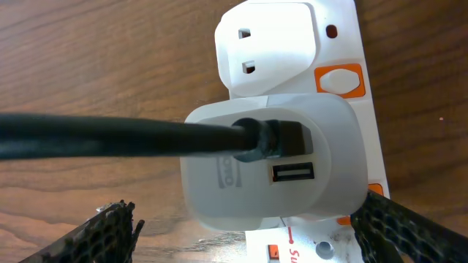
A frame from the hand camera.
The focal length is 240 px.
> Determine the left-right offset of the white adapter seen at (241,193) from the fingertips. [cm] Tell me briefly.
0.4 cm to the right, more or less.
> In its own camera frame, must the tool tip rise or drop to point straight at the white adapter seen at (241,193)? Answer in a sentence.
Go up to aim at the white adapter seen at (241,193).
